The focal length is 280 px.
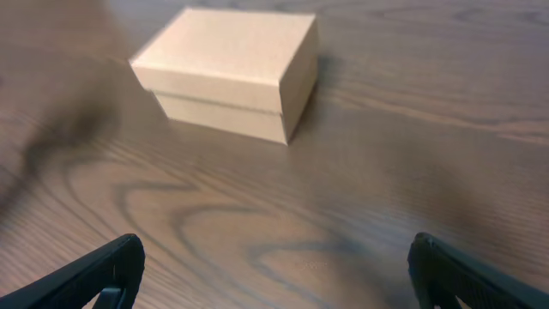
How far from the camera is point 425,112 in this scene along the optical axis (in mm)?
354

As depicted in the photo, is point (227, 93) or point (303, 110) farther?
point (303, 110)

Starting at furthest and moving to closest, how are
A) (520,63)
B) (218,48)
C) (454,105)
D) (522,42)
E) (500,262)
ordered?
(522,42), (520,63), (454,105), (218,48), (500,262)

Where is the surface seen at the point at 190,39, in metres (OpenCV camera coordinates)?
(-0.102, -0.141, 0.345)

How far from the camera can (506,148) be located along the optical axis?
0.308m

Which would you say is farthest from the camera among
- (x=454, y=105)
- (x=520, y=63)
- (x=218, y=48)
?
(x=520, y=63)

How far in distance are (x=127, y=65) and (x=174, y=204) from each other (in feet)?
1.116

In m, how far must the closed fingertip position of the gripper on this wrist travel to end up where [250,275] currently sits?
0.194

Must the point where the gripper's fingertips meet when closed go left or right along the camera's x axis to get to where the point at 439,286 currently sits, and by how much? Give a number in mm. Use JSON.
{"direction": "right", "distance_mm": 47}

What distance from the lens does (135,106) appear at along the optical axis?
1.471 feet

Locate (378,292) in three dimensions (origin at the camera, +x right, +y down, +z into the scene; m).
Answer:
(0.094, 0.123, 0.244)

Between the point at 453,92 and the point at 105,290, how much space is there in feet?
1.395

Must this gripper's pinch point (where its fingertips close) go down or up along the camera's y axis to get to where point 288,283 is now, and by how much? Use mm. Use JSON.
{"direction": "down", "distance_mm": 87}

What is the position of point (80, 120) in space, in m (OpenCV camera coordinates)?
(-0.312, -0.053, 0.449)

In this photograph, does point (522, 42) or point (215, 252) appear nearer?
point (215, 252)

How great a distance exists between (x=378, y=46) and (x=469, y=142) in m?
0.213

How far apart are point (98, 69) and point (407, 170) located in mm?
566

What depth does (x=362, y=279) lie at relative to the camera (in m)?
0.252

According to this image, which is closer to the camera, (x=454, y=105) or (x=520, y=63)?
(x=454, y=105)

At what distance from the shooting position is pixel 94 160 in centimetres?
39.1

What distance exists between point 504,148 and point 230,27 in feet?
1.151

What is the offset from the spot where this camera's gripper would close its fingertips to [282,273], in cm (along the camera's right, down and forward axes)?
(1.0, 8.0, 17.1)

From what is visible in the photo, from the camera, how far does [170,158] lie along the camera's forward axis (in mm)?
371

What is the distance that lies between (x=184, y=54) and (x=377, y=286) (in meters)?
0.316

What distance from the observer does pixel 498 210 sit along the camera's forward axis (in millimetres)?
269

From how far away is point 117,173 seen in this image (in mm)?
369

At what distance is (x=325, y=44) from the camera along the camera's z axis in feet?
1.548
